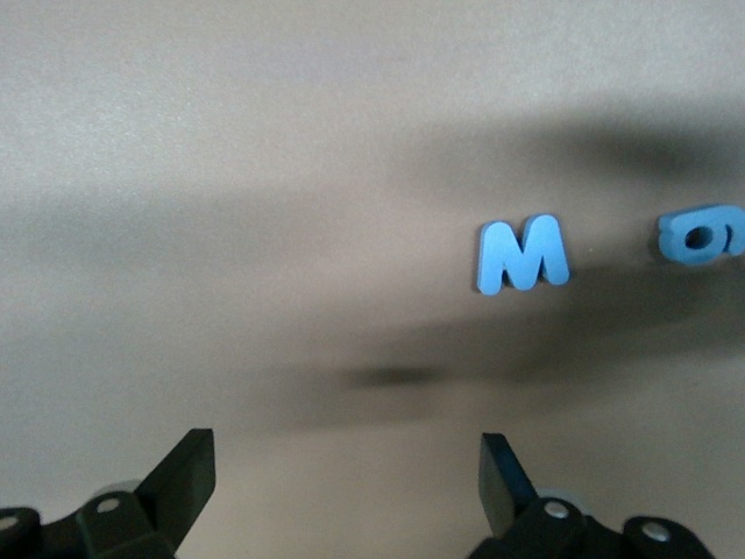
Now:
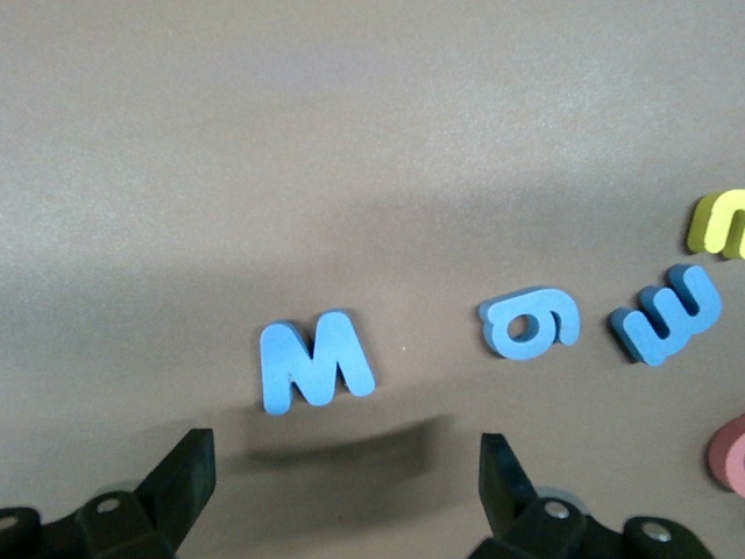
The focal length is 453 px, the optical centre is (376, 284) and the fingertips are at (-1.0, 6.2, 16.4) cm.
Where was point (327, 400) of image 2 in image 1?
[530, 287]
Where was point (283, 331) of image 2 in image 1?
[504, 227]
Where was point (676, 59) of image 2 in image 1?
out of view
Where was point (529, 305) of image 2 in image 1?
[707, 219]
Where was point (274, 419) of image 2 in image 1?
[482, 299]
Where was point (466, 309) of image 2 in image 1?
[648, 220]
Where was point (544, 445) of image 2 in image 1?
[704, 332]
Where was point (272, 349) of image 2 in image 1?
[493, 242]
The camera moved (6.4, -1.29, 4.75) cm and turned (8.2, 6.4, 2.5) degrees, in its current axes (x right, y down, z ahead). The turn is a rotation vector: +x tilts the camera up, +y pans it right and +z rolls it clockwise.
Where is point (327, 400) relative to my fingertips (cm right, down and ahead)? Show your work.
Same point in image 1: (530, 287)
Lens distortion: small
Without the rotation = (530, 287) rotated by (-8.2, -6.4, -2.5) degrees = (478, 346)
Disparity in x = 478 - 327 = 151 px
Pixels from centre = 478 - 376 = 102 px
Depth = (focal length * move right - pixels from centre * move ahead) / disparity = (453 * 6.4 - 102 * 4.75) / 151 = (2899.2 - 484.5) / 151 = 2414.7 / 151 = 16.0 cm
Right of the camera = (x - centre x) * depth / focal length = (327 - 376) * 16.0 / 453 = -1.7 cm
Down from the camera = (y - centre y) * depth / focal length = (400 - 284) * 16.0 / 453 = 4.1 cm
Offset = (right, down, depth) - fingertips = (-1.7, 4.1, 16.0) - (-1.0, 6.2, 16.4) = (-0.7, -2.1, -0.4) cm
If I closed now, would that point be between the fingertips? no
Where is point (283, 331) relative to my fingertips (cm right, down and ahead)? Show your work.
Same point in image 1: (504, 227)
Lens distortion: small
Without the rotation = (504, 227) rotated by (-8.2, -6.4, -2.5) degrees = (449, 289)
Disparity in x = 449 - 283 = 166 px
Pixels from centre = 449 - 376 = 73 px
Depth = (focal length * move right - pixels from centre * move ahead) / disparity = (453 * 6.4 - 73 * 4.75) / 166 = (2899.2 - 346.75) / 166 = 2552.45 / 166 = 15.4 cm
Right of the camera = (x - centre x) * depth / focal length = (283 - 376) * 15.4 / 453 = -3.2 cm
Down from the camera = (y - centre y) * depth / focal length = (331 - 284) * 15.4 / 453 = 1.6 cm
Offset = (right, down, depth) - fingertips = (-3.2, 1.6, 15.4) - (-1.0, 6.2, 16.4) = (-2.2, -4.6, -1.0) cm
If I closed now, would that point be between the fingertips? no
